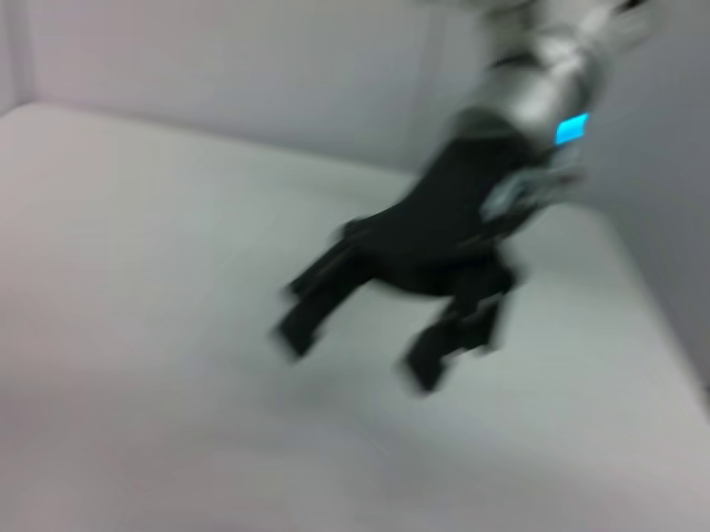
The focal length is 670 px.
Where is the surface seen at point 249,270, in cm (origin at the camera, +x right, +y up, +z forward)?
(-7.1, 0.0, 48.7)

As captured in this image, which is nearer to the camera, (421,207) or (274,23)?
(421,207)

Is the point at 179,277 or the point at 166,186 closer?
the point at 179,277

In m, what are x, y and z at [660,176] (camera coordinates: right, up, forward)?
(0.309, 0.093, 0.673)

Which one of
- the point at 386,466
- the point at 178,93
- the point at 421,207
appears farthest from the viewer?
the point at 178,93

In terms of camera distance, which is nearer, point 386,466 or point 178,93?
point 386,466

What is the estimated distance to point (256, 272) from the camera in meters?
0.487

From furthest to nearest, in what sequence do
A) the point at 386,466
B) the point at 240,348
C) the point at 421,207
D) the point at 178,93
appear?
the point at 178,93, the point at 240,348, the point at 386,466, the point at 421,207

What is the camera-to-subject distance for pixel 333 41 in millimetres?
641

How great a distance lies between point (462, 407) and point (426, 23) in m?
0.385

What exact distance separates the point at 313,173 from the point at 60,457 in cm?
38.2

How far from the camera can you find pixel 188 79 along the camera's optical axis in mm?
663

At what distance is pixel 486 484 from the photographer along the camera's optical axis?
0.354m

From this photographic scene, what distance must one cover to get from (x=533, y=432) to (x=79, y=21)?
0.539 metres

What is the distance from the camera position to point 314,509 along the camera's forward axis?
12.77 inches

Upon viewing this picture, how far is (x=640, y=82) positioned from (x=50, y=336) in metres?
0.542

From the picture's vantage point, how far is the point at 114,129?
0.658 m

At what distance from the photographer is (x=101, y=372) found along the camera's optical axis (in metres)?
0.380

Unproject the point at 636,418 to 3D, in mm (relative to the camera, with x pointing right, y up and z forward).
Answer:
(177, -91, 417)

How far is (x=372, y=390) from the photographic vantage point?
0.400 m

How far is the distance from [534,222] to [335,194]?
0.186 metres

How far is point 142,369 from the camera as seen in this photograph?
38.7 centimetres

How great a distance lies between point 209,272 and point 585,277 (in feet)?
0.989
